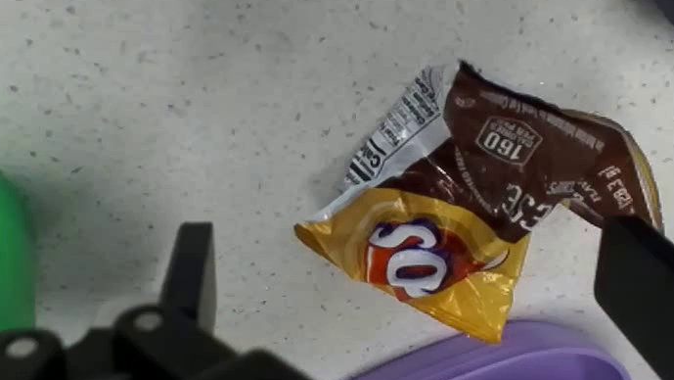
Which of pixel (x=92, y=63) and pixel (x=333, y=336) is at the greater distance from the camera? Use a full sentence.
In terms of distance to the camera, between pixel (x=92, y=63) and pixel (x=333, y=336) the larger belongs to pixel (x=333, y=336).
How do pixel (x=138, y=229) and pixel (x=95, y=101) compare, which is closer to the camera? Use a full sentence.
Between pixel (x=138, y=229) and pixel (x=95, y=101), the one that comes first in depth is pixel (x=95, y=101).
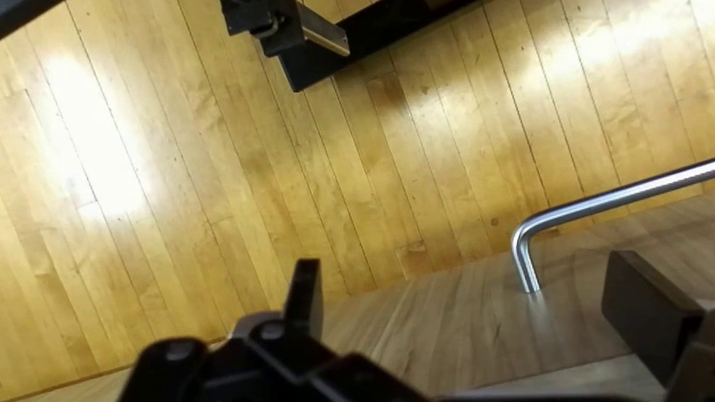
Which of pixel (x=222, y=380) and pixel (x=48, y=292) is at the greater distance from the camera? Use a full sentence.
In terms of distance to the camera, between pixel (x=222, y=380) and pixel (x=48, y=292) the larger belongs to pixel (x=48, y=292).
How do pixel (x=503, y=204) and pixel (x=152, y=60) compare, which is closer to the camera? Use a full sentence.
Between pixel (x=503, y=204) and pixel (x=152, y=60), the one that comes first in depth is pixel (x=503, y=204).
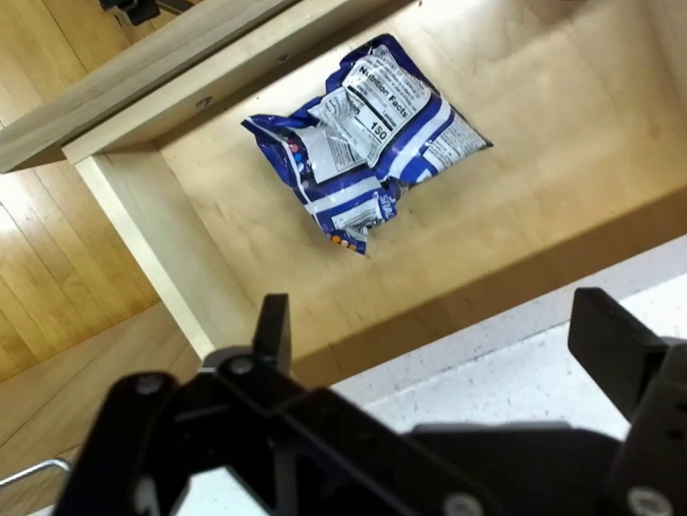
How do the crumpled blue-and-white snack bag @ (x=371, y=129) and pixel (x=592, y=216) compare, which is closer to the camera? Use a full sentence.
Between the crumpled blue-and-white snack bag @ (x=371, y=129) and pixel (x=592, y=216), the one that comes first in depth is the crumpled blue-and-white snack bag @ (x=371, y=129).
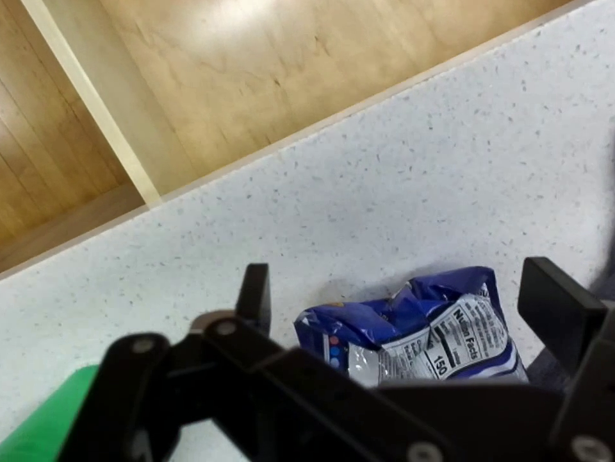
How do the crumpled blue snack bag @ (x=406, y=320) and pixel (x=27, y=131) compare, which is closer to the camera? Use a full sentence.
Between the crumpled blue snack bag @ (x=406, y=320) and pixel (x=27, y=131), the one that comes first in depth is the crumpled blue snack bag @ (x=406, y=320).
